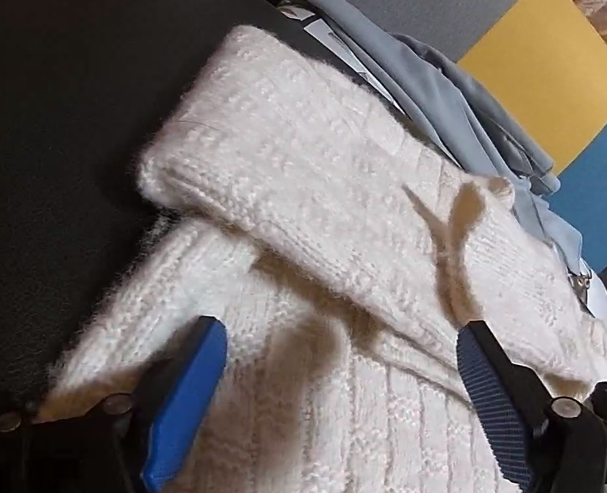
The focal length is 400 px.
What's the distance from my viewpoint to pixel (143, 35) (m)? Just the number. 0.215
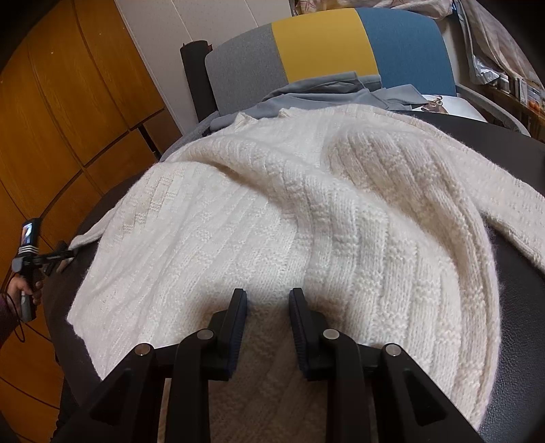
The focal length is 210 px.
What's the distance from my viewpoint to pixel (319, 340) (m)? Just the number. 0.072
